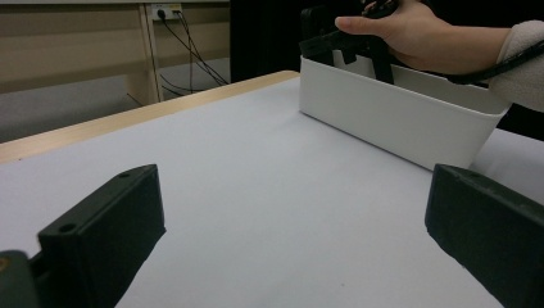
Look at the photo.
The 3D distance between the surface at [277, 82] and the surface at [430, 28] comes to 35.3 cm.
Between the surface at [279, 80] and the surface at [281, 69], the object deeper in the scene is the surface at [281, 69].
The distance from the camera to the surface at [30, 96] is 199.8 cm.
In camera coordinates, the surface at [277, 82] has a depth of 63.5 cm.
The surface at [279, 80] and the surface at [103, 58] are 123.9 cm apart.
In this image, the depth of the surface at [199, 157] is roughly 36.1 cm.
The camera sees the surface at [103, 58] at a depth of 144.3 cm.
